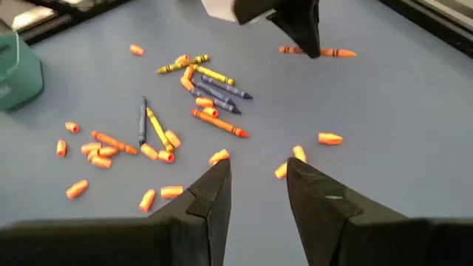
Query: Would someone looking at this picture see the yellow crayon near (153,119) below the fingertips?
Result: No.
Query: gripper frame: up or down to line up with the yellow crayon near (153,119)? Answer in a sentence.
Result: In gripper coordinates, the vertical direction toward the yellow crayon near (153,119) is down.
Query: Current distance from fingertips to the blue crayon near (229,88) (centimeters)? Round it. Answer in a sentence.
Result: The separation between the fingertips and the blue crayon near (229,88) measures 25 cm.
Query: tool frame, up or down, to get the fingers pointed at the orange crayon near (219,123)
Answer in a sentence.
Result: For pointing at the orange crayon near (219,123), the required vertical shift in the tool frame is down.
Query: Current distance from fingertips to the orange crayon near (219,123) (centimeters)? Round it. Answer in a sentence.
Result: The separation between the fingertips and the orange crayon near (219,123) measures 21 cm.
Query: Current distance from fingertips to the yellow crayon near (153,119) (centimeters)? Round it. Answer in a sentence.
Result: The separation between the fingertips and the yellow crayon near (153,119) measures 27 cm.
